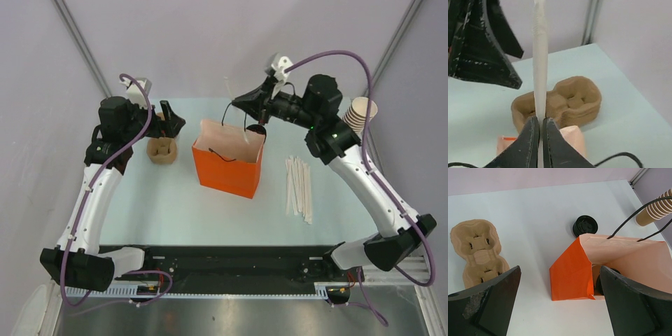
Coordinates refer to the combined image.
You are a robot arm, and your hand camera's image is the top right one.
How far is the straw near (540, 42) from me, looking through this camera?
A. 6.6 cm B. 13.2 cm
B. 13.2 cm

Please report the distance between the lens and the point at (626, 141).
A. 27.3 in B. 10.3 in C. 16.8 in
A. 27.3 in

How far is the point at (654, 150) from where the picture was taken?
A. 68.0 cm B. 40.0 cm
A. 68.0 cm

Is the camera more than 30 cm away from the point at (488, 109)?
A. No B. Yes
B. Yes

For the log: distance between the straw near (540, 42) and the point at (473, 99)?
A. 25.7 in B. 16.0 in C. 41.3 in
A. 25.7 in

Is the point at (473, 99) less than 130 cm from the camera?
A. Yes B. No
A. Yes

